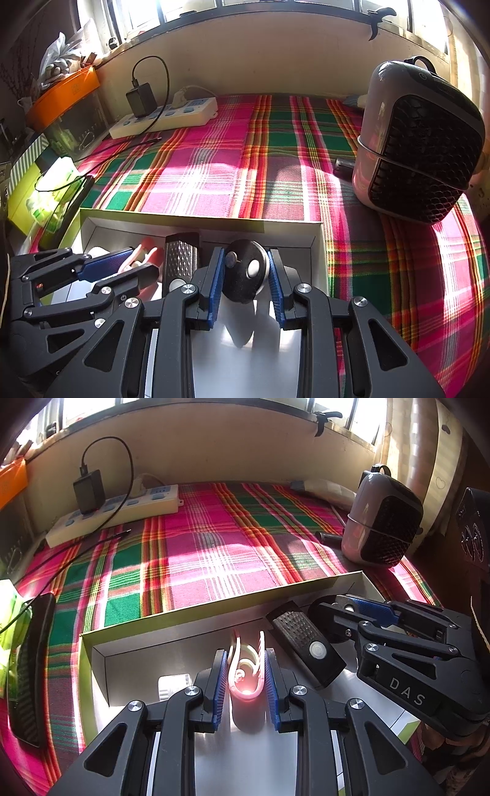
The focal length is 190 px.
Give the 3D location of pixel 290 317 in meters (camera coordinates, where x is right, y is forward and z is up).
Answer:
(0.019, 0.067, -0.046)

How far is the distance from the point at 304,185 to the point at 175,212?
13.1 centimetres

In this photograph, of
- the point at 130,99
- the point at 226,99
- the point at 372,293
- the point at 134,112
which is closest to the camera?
the point at 372,293

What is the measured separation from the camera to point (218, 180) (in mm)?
199

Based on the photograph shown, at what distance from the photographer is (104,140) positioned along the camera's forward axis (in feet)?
1.19

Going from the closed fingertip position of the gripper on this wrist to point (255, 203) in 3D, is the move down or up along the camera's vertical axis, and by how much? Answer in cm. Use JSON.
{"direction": "up", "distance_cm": 3.9}

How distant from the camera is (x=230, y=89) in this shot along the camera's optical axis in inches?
14.33

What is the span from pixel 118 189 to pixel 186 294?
21.5 cm

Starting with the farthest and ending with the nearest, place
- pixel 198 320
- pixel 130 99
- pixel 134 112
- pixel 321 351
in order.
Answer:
pixel 134 112 → pixel 130 99 → pixel 198 320 → pixel 321 351

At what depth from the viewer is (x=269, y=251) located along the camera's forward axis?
0.11 m

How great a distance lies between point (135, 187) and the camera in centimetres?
21.3

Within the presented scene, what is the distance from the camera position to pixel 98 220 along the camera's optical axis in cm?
16.6

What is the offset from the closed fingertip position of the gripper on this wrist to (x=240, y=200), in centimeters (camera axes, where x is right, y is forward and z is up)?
(-0.4, 4.8, 4.0)

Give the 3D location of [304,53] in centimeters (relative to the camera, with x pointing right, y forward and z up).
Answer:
(12.1, 26.9, 30.2)

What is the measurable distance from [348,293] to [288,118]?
26.3cm

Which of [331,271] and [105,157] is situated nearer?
[331,271]

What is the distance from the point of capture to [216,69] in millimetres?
328

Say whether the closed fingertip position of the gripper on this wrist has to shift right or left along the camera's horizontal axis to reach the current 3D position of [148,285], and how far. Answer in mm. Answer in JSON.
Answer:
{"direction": "left", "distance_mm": 73}

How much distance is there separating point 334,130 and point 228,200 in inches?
7.70

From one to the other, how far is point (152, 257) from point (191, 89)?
34.1 cm

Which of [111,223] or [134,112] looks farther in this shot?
[134,112]

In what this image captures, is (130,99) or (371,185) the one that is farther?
(130,99)

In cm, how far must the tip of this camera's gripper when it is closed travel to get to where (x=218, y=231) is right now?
2.6

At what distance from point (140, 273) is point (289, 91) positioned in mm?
414

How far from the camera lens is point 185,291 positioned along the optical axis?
76mm

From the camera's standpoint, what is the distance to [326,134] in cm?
23.7

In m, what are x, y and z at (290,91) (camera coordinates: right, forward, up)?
(0.102, 0.346, 0.246)
